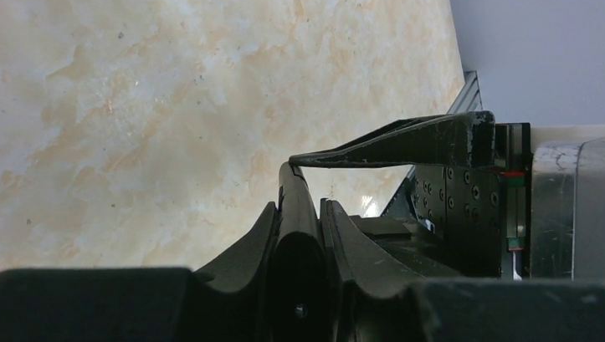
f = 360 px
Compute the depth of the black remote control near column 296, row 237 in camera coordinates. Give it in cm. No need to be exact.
9
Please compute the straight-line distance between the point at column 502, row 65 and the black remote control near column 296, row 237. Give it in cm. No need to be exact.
80
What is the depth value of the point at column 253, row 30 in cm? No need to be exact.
31
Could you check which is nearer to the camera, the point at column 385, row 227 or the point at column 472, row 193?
point at column 472, row 193
